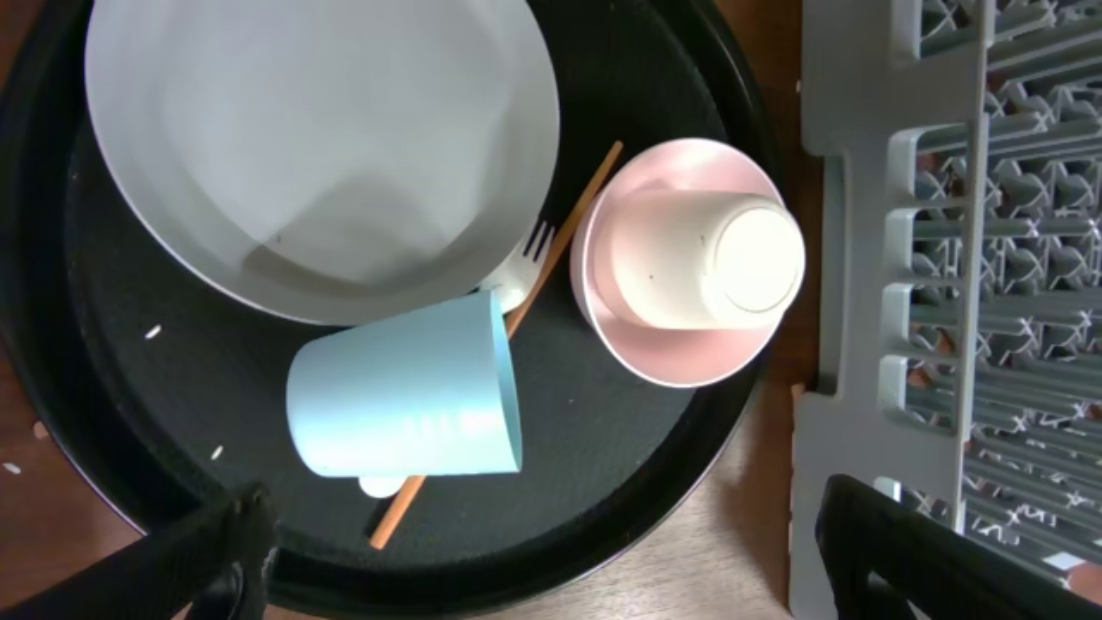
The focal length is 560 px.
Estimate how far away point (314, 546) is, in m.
0.268
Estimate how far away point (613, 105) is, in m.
0.300
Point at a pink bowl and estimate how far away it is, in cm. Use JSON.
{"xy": [679, 359], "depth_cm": 28.4}
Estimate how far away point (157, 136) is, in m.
0.221
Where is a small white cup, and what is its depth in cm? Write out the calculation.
Position in the image: (698, 250)
Endpoints: (594, 260), (804, 260)
Size in pixels = 804 - 594 = 210 px
True size ~ 9.4 cm
Distance = focal length * true size / size in pixels = 560 * 9.4 / 210 = 25.1 cm
